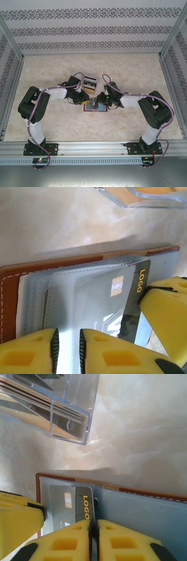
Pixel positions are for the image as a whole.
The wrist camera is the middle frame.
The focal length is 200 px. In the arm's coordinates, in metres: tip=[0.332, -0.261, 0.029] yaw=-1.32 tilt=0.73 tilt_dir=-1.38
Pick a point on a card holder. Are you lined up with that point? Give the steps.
Card holder: at (6, 293)
Where the gripper would land, going straight down: (65, 334)
Gap right in the image ≈ -0.021 m
Gap up in the image ≈ 0.030 m
Image right, in the arm's axes = (cos(yaw), sin(yaw)) = (cos(-1.32), sin(-1.32)) = (0.248, -0.969)
Image up, in the arm's axes = (-sin(yaw), cos(yaw)) = (0.969, 0.248)
Move = gap right × image right + gap up × image up = -0.021 × (0.248, -0.969) + 0.030 × (0.969, 0.248) = (0.024, 0.028) m
New position = tip + move = (0.332, -0.261) + (0.024, 0.028) = (0.356, -0.233) m
Length of the move = √(0.024² + 0.028²) = 0.037 m
Lined up (within 0.02 m)? 0.037 ≥ 0.02, so no
